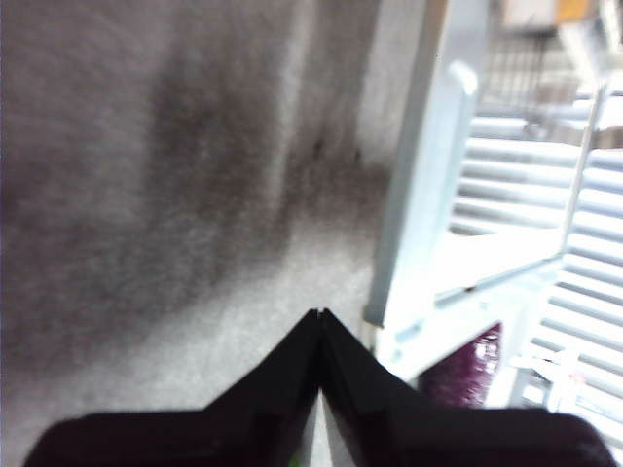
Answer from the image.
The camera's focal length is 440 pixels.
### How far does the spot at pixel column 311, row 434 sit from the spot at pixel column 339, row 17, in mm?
120

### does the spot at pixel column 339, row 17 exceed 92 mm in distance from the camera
yes

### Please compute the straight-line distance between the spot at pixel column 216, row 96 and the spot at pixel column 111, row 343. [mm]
66

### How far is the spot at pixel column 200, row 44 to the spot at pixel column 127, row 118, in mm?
26

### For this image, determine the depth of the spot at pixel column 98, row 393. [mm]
106

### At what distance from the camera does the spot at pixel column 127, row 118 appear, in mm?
95

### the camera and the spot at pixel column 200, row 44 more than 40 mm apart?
yes

